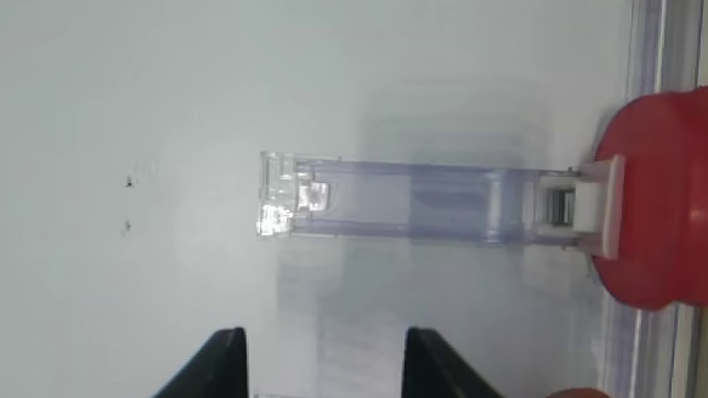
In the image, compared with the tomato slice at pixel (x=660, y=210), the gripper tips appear lower.
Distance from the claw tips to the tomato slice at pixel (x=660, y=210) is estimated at 5.7 inches.
